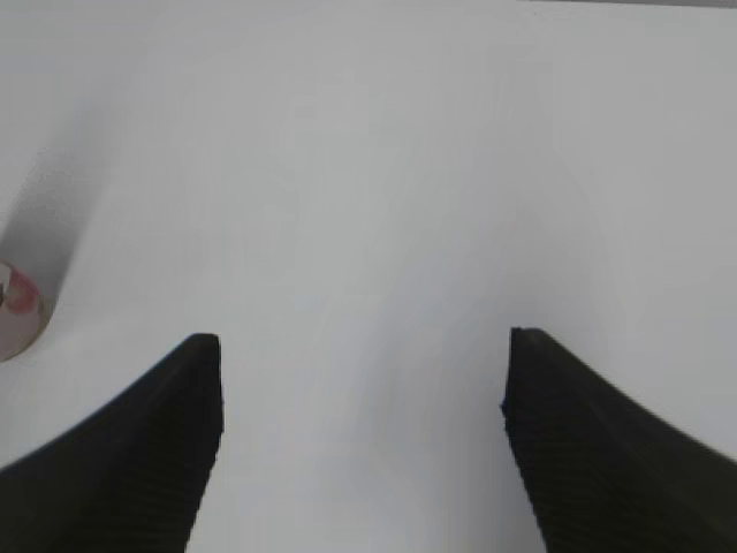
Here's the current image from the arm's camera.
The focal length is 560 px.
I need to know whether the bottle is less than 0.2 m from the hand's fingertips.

No.

